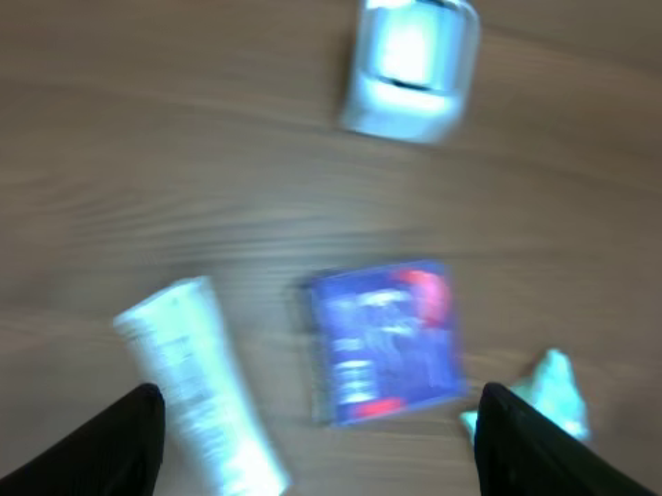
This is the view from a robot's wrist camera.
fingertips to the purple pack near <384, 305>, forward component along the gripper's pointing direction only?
The approach depth from the fingertips to the purple pack near <384, 305> is about 25.2 cm.
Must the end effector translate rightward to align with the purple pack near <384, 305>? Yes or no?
Yes.
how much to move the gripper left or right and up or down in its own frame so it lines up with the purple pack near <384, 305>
To center the purple pack near <384, 305> on the tool axis, the gripper moves 6.0 cm right and 13.9 cm down.
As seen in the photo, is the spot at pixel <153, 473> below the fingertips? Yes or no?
Yes.
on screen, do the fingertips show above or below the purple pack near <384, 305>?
In the picture, the fingertips are below the purple pack near <384, 305>.
